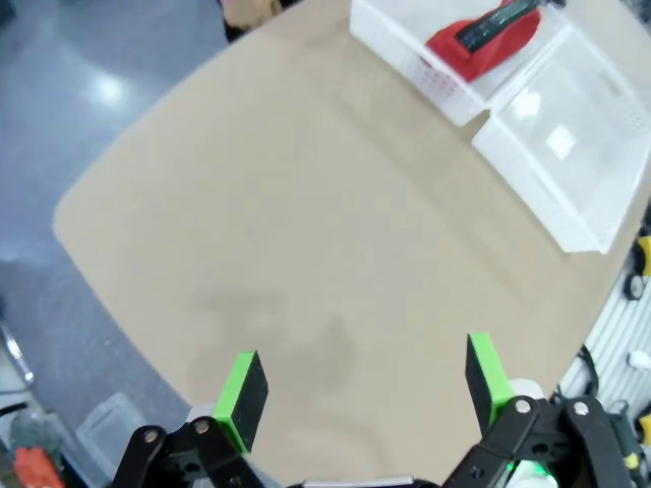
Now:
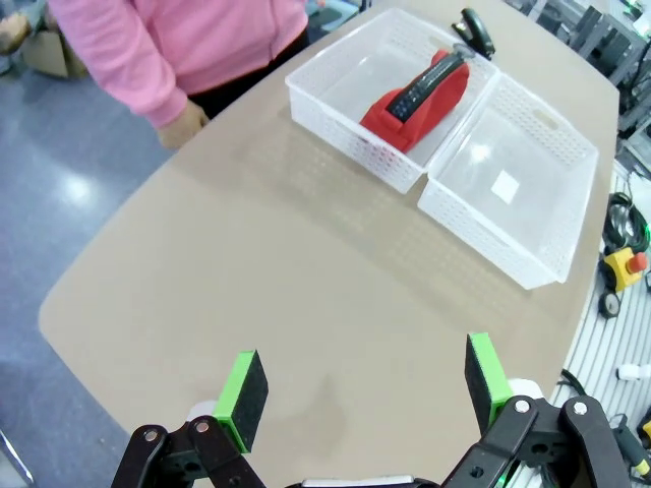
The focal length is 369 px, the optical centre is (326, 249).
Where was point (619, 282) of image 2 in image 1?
[647, 266]
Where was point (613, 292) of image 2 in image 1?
[640, 275]
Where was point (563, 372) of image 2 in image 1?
[582, 346]
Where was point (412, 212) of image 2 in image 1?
[465, 148]
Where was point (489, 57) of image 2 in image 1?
[560, 10]
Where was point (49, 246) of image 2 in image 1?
[73, 145]
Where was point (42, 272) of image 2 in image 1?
[63, 171]
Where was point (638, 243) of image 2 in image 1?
out of view
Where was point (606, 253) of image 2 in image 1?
[641, 234]
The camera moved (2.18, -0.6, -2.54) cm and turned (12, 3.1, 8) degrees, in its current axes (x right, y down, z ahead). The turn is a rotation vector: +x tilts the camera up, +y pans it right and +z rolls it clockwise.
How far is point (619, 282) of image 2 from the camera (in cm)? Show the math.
Same point in image 1: (647, 266)
Lens distortion: too large to triangulate
Estimated depth ≈ 59.3 cm
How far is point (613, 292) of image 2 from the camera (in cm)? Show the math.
Same point in image 1: (640, 275)
Lens distortion: too large to triangulate
Estimated depth ≈ 61.3 cm
